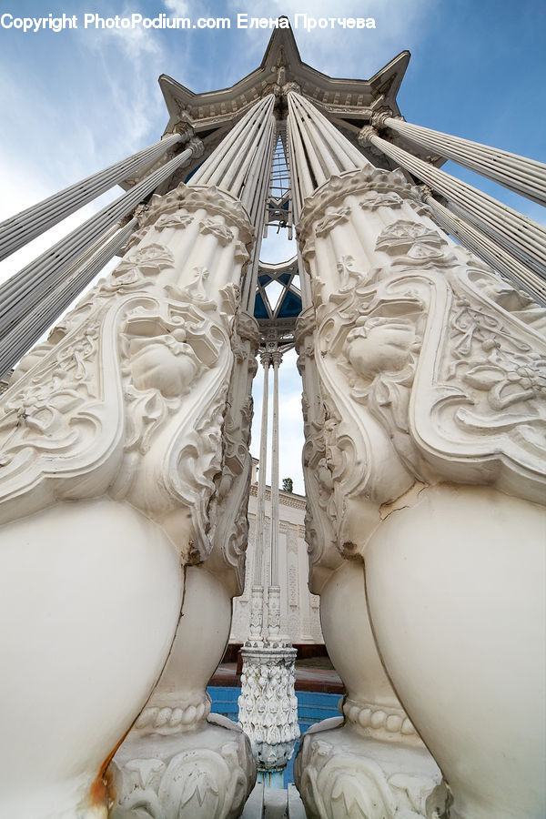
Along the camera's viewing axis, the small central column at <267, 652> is 14.3 ft out.
